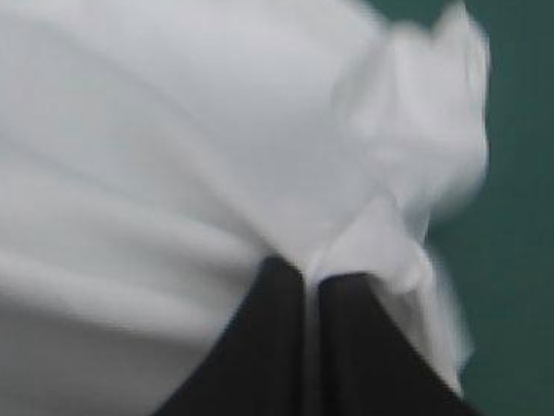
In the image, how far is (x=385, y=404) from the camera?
8.0 cm

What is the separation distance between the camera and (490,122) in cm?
35.1

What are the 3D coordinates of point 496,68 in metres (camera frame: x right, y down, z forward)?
(0.107, -0.068, 0.355)

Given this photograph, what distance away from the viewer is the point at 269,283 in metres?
0.109

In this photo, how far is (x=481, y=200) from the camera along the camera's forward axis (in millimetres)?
347

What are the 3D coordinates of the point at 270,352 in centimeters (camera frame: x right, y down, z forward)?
(-0.1, 1.7, 9.1)

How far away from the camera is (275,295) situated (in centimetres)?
10.5

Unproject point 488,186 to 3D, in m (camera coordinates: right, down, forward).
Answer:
(0.099, -0.010, 0.347)

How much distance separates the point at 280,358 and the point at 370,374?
0.036 ft

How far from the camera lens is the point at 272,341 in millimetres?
94

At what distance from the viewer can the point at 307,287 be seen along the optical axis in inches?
4.27

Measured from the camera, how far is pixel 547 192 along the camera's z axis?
34.5 cm

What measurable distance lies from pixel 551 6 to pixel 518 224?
0.110 m

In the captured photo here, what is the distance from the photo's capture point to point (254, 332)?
0.096 metres
